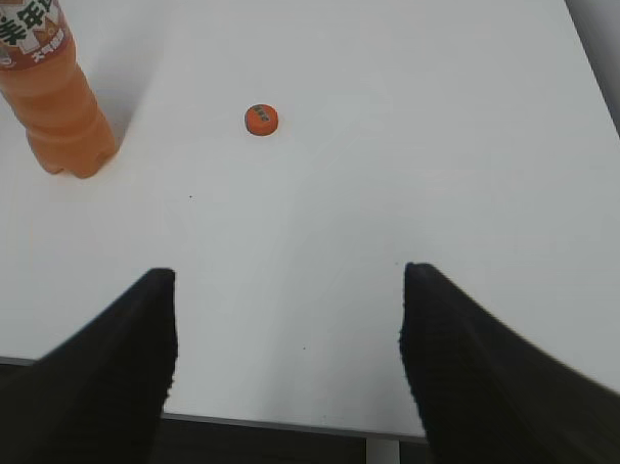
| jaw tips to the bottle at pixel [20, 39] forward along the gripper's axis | 0.23 m |
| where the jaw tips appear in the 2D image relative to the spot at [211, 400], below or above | Above |
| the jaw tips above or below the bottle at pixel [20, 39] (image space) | Below |
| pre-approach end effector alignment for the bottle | Left by 0.16 m, up by 0.03 m |
